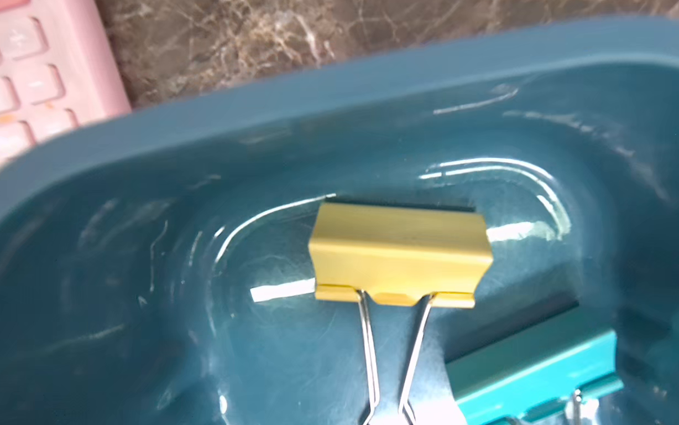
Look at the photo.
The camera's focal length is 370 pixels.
The actual distance between the teal clip at [537, 379] and the yellow clip at [396, 250] is close to 6cm.
The actual distance between the spot at [363, 4] and the spot at [272, 392] is close to 12cm.
The actual distance between the spot at [96, 88] and the spot at [311, 31] is close to 6cm.
